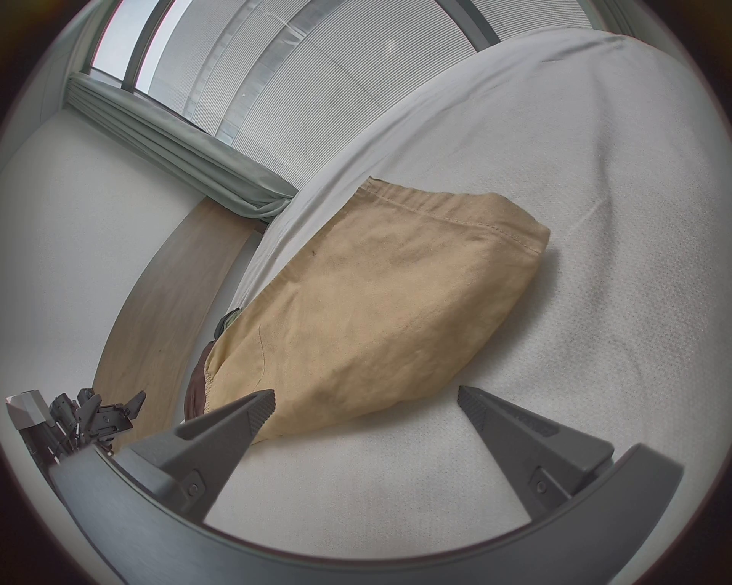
Distance, the point at <431, 155> to the point at <312, 190> in centimeters?
=> Roughly 62.1 cm.
Distance, the point at <405, 440> to the point at <320, 423> in centimeters?
=> Roughly 5.8 cm.
Distance, the point at <338, 254> to the point at <478, 165> in centimeters?
=> Roughly 16.9 cm.
Give me the depth of the point at <338, 254>. In centimeters, please.
=> Roughly 22.6 cm.
